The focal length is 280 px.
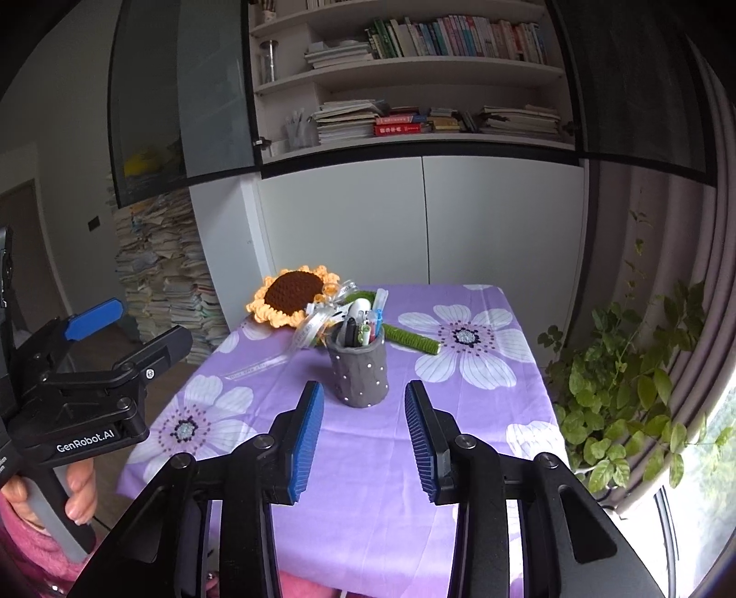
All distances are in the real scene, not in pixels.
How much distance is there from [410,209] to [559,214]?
0.472 m

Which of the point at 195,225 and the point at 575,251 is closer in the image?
the point at 575,251

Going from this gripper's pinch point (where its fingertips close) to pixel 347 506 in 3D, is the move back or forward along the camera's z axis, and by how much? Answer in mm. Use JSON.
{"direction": "forward", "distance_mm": 112}

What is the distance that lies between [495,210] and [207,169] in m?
0.805

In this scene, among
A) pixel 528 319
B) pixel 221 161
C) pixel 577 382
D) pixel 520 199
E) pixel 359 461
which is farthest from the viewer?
pixel 528 319

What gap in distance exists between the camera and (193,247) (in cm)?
98.2

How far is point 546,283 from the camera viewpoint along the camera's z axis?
80.0cm

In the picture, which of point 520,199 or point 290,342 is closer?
point 290,342

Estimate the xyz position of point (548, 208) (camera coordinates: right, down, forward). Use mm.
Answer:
(549, -321, 682)

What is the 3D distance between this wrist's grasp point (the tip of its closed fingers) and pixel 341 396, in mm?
249

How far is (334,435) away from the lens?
0.325 m

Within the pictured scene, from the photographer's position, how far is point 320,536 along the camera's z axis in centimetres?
21.0

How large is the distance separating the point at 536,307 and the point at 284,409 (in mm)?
864

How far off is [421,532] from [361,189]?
2.638ft

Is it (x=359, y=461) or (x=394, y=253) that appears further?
(x=394, y=253)

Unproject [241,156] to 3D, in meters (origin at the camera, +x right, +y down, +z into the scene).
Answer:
(-0.376, -0.479, 0.701)

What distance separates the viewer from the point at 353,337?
318mm

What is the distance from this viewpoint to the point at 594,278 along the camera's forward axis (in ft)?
2.383

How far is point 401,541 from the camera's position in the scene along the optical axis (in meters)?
0.200

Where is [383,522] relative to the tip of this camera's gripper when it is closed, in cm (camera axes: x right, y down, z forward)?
(1.6, 16.4, 9.2)

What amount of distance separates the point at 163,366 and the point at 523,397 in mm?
394

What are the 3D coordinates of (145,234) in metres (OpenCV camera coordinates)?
(-1.066, -0.386, 1.025)

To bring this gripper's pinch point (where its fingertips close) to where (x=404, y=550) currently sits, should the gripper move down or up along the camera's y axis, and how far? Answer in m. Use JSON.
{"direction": "down", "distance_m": 0.179}

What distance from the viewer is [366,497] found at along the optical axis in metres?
0.248

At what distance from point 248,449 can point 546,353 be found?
1120mm

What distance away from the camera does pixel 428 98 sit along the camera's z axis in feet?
2.746

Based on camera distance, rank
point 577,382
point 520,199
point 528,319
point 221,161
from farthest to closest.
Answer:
point 528,319, point 520,199, point 221,161, point 577,382
